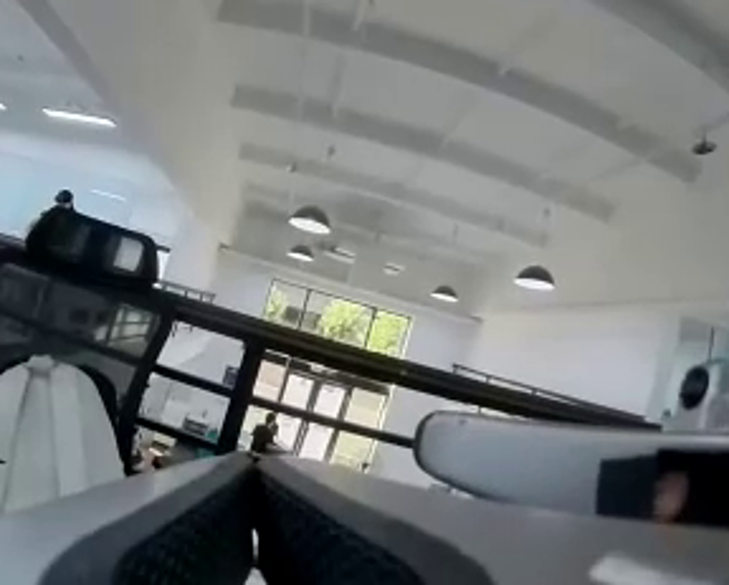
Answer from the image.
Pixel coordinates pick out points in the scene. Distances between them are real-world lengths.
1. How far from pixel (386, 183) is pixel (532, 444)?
19.3 ft.
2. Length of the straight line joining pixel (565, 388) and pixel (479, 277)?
7.8 ft.
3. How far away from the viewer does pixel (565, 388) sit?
19.5 ft.
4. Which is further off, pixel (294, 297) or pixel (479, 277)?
Pixel (479, 277).
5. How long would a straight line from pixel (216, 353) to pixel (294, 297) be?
5.2 ft.
